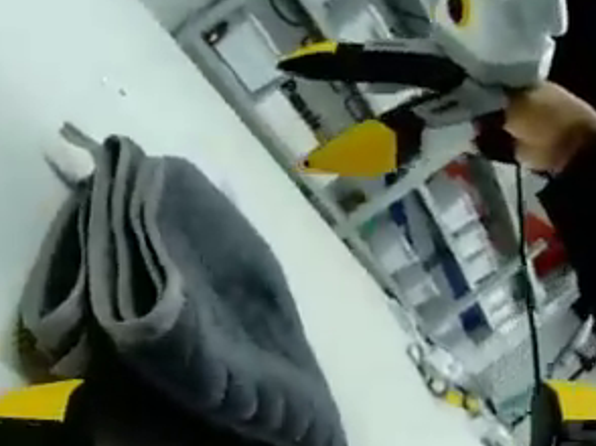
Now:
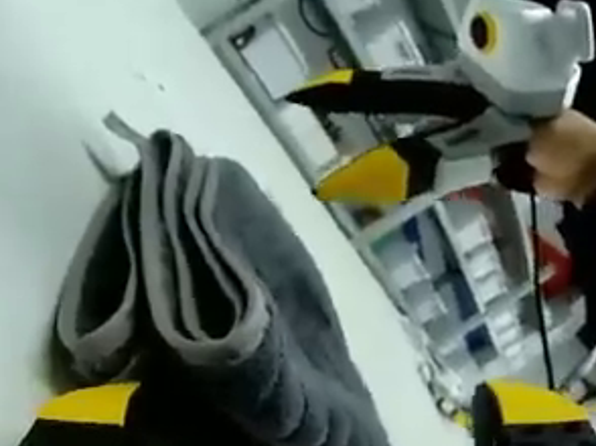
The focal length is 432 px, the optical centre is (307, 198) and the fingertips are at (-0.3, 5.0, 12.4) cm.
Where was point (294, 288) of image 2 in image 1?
[243, 274]
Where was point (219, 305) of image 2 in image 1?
[149, 289]
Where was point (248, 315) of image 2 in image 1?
[166, 296]
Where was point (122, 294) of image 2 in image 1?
[74, 285]
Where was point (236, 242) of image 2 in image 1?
[179, 234]
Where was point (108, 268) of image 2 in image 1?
[66, 263]
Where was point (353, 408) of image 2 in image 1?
[289, 379]
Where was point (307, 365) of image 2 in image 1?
[246, 344]
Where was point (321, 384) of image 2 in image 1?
[254, 359]
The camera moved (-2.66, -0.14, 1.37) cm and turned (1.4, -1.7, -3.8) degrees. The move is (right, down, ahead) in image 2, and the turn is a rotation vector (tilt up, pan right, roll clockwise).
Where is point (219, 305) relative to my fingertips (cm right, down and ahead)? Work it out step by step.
In image 1: (149, 289)
Lens distortion: too large to triangulate
Depth by eye ≈ 13.5 cm
Right of the camera = (x - centre x) × depth / focal length = (219 - 307) × 13.5 / 432 = -2.8 cm
Down from the camera = (y - centre y) × depth / focal length = (305 - 198) × 13.5 / 432 = 3.3 cm
From the fingertips = (right, down, depth) - fingertips = (-2.8, 3.3, 13.5) - (-0.3, 5.0, 12.4) = (-2.5, -1.7, 1.1) cm
Between the fingers? maybe
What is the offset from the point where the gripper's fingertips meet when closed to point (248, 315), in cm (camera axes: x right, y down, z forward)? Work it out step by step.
In image 1: (166, 296)
Lens distortion: too large to triangulate
Depth by eye ≈ 11.8 cm
Right of the camera = (x - centre x) × depth / focal length = (248 - 307) × 11.8 / 432 = -1.6 cm
Down from the camera = (y - centre y) × depth / focal length = (315 - 198) × 11.8 / 432 = 3.2 cm
From the fingertips = (right, down, depth) - fingertips = (-1.6, 3.2, 11.8) - (-0.3, 5.0, 12.4) = (-1.3, -1.8, -0.6) cm
Between the fingers? maybe
